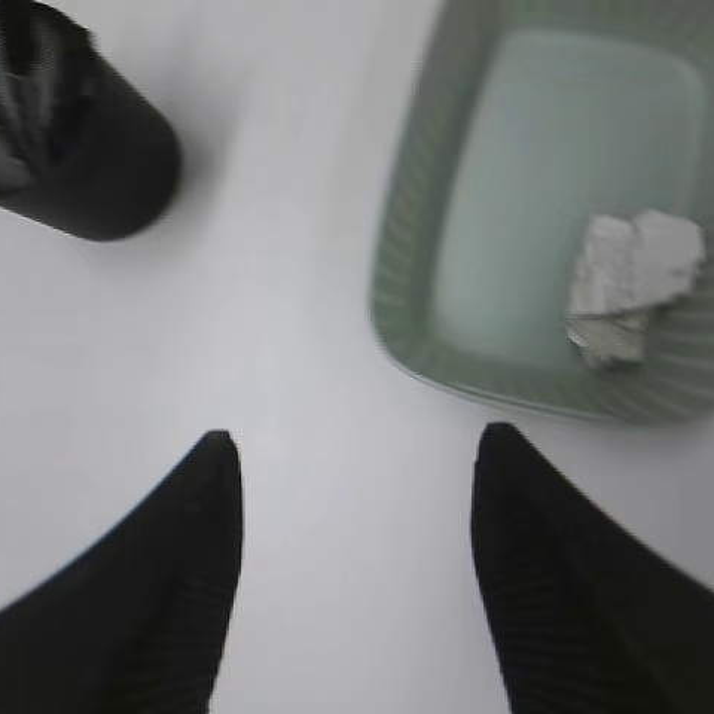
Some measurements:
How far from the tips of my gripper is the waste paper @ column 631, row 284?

It's 22.5 centimeters.

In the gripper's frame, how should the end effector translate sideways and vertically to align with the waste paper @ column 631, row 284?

It's 11.9 centimeters to the right and 3.8 centimeters down in the gripper's frame.

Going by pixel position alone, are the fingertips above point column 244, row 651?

Yes.

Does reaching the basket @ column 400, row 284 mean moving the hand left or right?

Right, no doubt.

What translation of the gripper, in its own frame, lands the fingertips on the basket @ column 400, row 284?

The hand-frame displacement from the fingertips to the basket @ column 400, row 284 is 2.4 centimeters to the right, 4.9 centimeters down and 21.9 centimeters forward.

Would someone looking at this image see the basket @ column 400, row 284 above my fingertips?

Yes.

